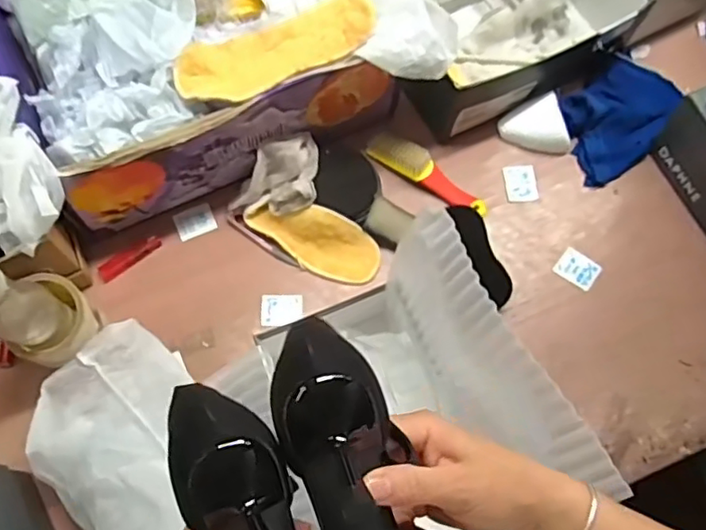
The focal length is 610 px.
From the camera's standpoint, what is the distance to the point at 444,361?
21.93 inches

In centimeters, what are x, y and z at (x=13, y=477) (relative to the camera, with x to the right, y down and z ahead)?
(-33.0, 20.6, 54.2)

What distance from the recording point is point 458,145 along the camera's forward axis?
77.3cm

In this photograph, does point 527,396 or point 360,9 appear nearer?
point 527,396

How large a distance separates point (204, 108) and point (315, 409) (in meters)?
0.43

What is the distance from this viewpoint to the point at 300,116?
2.231 feet

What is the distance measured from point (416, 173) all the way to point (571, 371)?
0.926ft

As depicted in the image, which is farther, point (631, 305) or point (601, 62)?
point (601, 62)

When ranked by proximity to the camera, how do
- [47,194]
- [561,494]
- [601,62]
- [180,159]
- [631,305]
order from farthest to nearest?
[601,62]
[631,305]
[180,159]
[47,194]
[561,494]

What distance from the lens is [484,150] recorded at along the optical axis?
78.0 cm

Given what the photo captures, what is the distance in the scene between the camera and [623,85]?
0.79 metres

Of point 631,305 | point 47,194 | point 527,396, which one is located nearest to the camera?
point 527,396

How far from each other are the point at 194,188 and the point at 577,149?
45.2 centimetres

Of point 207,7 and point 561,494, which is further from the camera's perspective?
point 207,7

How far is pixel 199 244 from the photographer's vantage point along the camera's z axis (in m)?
0.71

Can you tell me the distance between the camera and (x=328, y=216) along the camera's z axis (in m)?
0.69

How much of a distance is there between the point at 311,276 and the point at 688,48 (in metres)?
0.57

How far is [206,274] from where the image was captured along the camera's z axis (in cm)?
69.7

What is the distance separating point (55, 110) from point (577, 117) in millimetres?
576

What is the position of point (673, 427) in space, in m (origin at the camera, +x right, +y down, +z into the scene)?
(0.330, 0.172, 0.641)

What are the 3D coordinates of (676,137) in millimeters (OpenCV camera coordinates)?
(351, -133, 732)

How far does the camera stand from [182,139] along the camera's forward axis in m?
0.60

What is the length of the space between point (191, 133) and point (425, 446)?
0.40 meters
